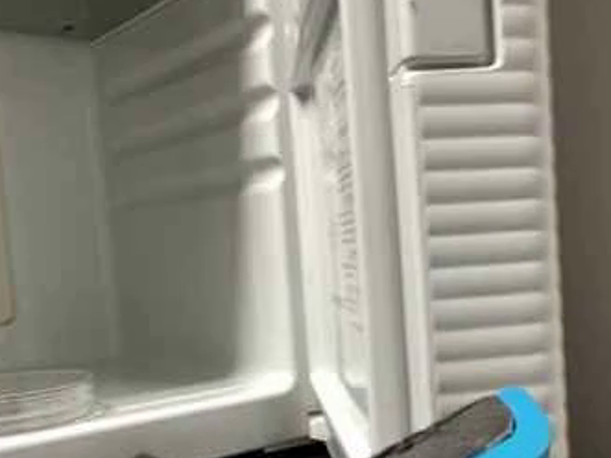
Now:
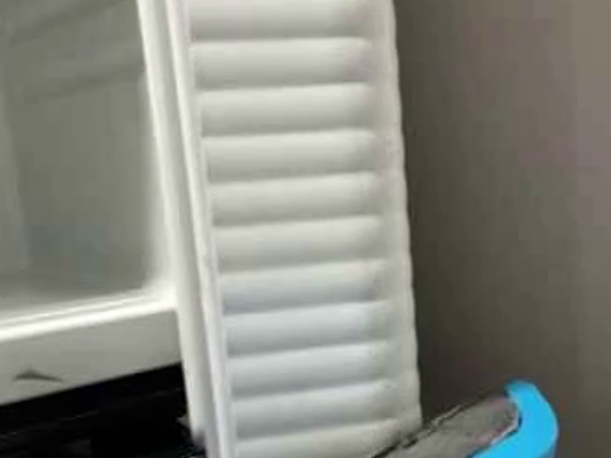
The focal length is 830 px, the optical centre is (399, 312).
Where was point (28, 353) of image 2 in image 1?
[144, 438]
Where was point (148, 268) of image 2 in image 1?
[239, 361]
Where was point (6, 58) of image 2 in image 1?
[111, 173]
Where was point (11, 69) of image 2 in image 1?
[116, 182]
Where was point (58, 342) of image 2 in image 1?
[167, 429]
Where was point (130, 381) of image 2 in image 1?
out of view
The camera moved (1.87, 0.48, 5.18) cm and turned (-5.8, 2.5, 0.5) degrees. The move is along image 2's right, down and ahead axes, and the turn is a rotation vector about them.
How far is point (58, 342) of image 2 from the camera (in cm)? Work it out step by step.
Same point in image 1: (167, 429)
Lens distortion: small
Without the rotation = (167, 429) rotated by (5.8, -2.5, -0.5) degrees = (130, 347)
Disparity in x = 130 - 58 = 72 px
Pixels from centre = 130 - 399 = -269 px
Depth = (focal length * move right - pixels from centre * move ahead) / disparity = (830 * 1.87 - (-269) * 5.18) / 72 = (1552.1 - (-1393.42)) / 72 = 2945.52 / 72 = 40.9 cm
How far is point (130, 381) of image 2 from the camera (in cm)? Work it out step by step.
Same point in image 1: out of view, so can't triangulate
Depth by eye ~ 43.4 cm
